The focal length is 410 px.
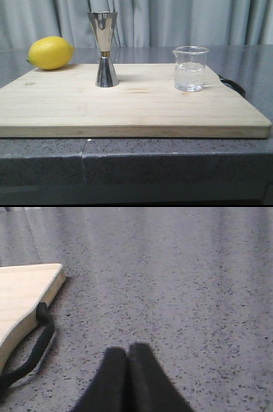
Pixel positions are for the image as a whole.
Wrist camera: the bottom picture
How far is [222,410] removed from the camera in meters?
0.239

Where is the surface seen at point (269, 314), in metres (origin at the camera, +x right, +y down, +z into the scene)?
(0.102, 0.004, 0.323)

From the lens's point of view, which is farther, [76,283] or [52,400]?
[76,283]

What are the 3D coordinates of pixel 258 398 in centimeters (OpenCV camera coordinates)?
(6.9, 5.0, 24.5)

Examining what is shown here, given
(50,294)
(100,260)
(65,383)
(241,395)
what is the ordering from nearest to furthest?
(241,395) < (65,383) < (50,294) < (100,260)

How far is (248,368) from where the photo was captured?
27.0 centimetres

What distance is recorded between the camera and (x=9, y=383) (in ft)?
0.885

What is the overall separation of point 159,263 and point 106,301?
94 millimetres

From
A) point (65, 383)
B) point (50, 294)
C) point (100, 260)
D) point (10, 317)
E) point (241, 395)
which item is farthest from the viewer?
point (100, 260)

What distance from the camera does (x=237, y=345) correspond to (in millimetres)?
293

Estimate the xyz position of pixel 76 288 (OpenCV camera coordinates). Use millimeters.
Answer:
(-60, -21, 408)

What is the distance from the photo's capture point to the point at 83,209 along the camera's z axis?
69.2 centimetres

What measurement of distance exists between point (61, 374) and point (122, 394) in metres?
0.202

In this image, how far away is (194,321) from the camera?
32.7 cm

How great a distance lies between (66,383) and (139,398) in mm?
194

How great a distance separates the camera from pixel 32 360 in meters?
0.283

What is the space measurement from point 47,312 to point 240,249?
0.225 m

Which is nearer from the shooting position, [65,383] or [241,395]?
[241,395]

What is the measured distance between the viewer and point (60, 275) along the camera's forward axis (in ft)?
1.338

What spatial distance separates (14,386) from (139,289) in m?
0.154

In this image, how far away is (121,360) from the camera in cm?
10.5

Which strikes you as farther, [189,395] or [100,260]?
[100,260]

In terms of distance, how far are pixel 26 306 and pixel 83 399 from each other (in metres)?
0.269
